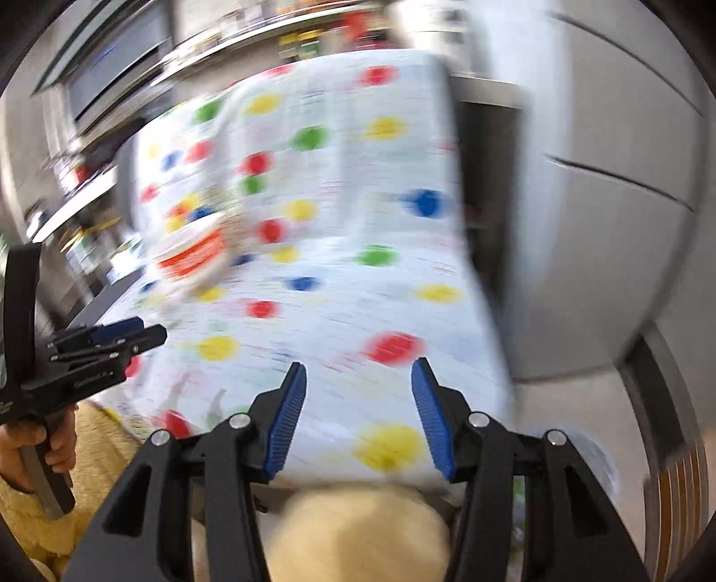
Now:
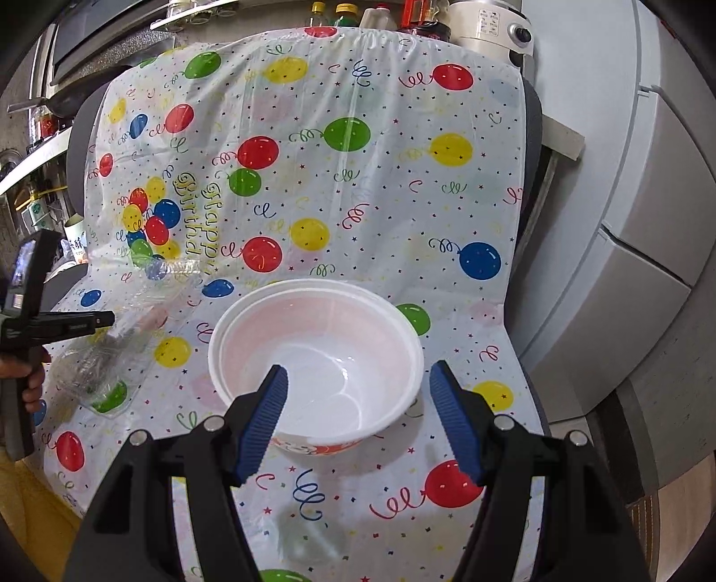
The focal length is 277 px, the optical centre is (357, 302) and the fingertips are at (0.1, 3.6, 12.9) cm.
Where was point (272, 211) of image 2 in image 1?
[274, 200]
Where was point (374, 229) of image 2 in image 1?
[345, 197]
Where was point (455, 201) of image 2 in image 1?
[399, 164]
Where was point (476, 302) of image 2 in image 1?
[434, 236]
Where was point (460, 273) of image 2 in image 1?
[415, 216]
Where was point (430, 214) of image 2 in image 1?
[382, 177]
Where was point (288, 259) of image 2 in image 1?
[290, 230]
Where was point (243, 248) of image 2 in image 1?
[259, 229]
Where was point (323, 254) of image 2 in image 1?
[313, 222]
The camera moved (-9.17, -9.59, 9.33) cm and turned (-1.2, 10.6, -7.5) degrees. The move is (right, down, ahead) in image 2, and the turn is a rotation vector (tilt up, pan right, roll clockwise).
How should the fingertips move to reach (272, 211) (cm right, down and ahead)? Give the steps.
Match in image 1: (274, 200)
Lens distortion: too large to triangulate
Depth ~ 30.5 cm
Right of the camera ~ -10.1 cm
Down from the camera ~ -10.7 cm
Offset = (right, down, depth) - fingertips = (-10.1, -10.7, 30.5) - (0.1, 3.6, 12.9) = (-10.2, -14.3, 17.6) cm
If I closed now, would that point be between the fingertips? no
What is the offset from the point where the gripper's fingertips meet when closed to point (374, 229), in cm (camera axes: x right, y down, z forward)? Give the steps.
Match in image 1: (345, 197)
Lens distortion: small
Corrected for the turn = (345, 197) rotated by (1.2, -10.6, 7.5) degrees = (307, 184)
Parallax in x = 307 - 374 = -67 px
Pixels from centre = 307 - 357 = -50 px
Depth = (focal length * move right - pixels from centre * move ahead) / parallax = (277 * (-9.17) - (-50) * 9.33) / (-67) = (-2540.09 - (-466.5)) / (-67) = -2073.59 / (-67) = 30.9 cm
Right of the camera ~ 1.9 cm
Down from the camera ~ -8.3 cm
Offset = (right, down, depth) - fingertips = (1.9, -8.3, 30.9) - (0.1, 3.6, 12.9) = (1.8, -11.9, 18.0) cm
If I closed now, would that point be between the fingertips? no
